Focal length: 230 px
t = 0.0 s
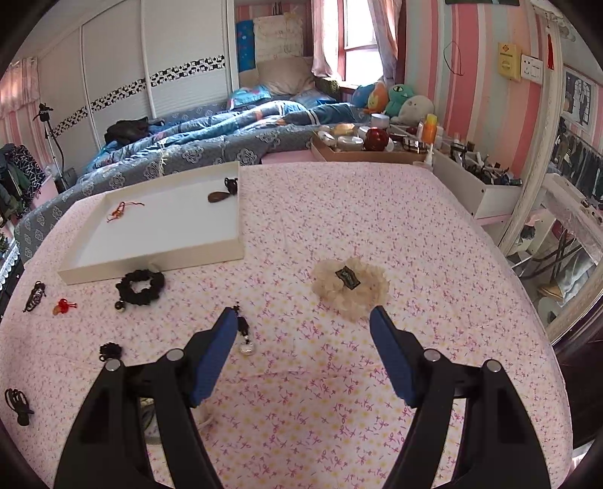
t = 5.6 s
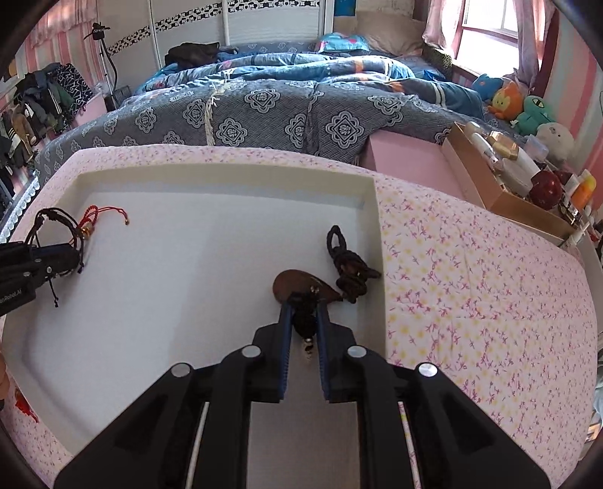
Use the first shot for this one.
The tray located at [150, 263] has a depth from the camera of 0.246 meters.
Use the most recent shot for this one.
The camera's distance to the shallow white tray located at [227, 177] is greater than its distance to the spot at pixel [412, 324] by 0.043 meters.
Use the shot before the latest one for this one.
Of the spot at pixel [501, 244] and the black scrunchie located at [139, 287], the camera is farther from the spot at pixel [501, 244].
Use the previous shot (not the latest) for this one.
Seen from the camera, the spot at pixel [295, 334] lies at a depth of 0.207 meters.
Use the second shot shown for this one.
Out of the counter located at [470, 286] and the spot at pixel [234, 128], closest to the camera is the counter located at [470, 286].
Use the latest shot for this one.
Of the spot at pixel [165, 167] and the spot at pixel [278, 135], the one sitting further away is the spot at pixel [278, 135].
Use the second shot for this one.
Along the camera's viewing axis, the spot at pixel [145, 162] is 0.227 meters out.
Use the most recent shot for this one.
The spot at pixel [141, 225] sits 0.169 meters from the camera.
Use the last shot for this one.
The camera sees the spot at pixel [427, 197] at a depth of 0.196 meters.
